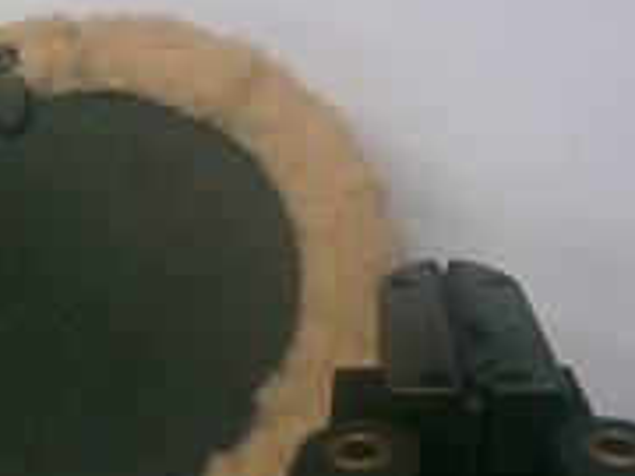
Pick the nearer of the spot at pixel (506, 294) and the spot at pixel (245, 213).
Answer: The spot at pixel (506, 294).
What's the depth of the spot at pixel (474, 340) in this frame?
Answer: 3.4 inches.
Straight-line distance, the spot at pixel (227, 185) to the spot at pixel (506, 294)?
Answer: 2.5 inches.
